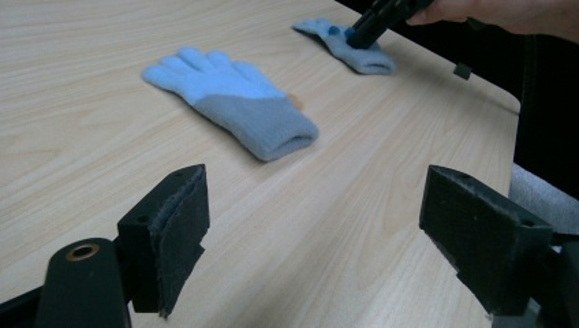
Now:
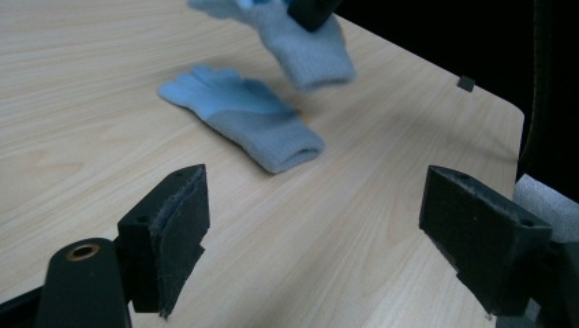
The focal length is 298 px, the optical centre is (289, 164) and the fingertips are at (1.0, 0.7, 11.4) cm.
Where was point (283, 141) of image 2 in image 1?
[275, 128]
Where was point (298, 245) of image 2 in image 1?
[291, 236]
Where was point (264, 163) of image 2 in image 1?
[255, 150]
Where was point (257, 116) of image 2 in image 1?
[248, 102]
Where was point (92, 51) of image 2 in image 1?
[71, 30]
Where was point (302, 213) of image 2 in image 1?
[295, 203]
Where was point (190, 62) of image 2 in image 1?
[177, 44]
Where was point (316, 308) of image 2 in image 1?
[309, 302]
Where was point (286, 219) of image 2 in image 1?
[278, 209]
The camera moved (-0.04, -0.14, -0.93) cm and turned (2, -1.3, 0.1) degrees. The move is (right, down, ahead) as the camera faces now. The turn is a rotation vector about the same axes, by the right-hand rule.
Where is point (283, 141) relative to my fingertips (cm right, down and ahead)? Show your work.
Match in image 1: (275, 128)
Lens distortion: small
Corrected for the turn = (275, 128) rotated by (-2, 1.3, -0.1) degrees = (282, 139)
Disparity in y = 139 - 141 = -2 px, too small to triangulate
Depth by eye ≈ 20.1 cm
Right of the camera = (x - centre x) * depth / focal length = (283 - 289) * 20.1 / 298 = -0.4 cm
Down from the camera = (y - centre y) * depth / focal length = (141 - 164) * 20.1 / 298 = -1.6 cm
From the fingertips = (right, down, depth) - fingertips = (-0.4, -1.6, 20.1) - (1.0, 0.7, 11.4) = (-1.4, -2.3, 8.7) cm
Is that point where the fingertips would close? no
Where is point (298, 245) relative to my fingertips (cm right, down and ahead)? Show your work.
Match in image 1: (291, 236)
Lens distortion: small
Corrected for the turn = (291, 236) rotated by (-2, 1.3, -0.1) degrees = (298, 247)
Disparity in y = 247 - 245 = 2 px, too small to triangulate
Depth by eye ≈ 17.0 cm
Right of the camera = (x - centre x) * depth / focal length = (298 - 289) * 17.0 / 298 = 0.5 cm
Down from the camera = (y - centre y) * depth / focal length = (245 - 164) * 17.0 / 298 = 4.6 cm
From the fingertips = (right, down, depth) - fingertips = (0.5, 4.6, 17.0) - (1.0, 0.7, 11.4) = (-0.5, 3.9, 5.6) cm
Is that point where the fingertips would close? no
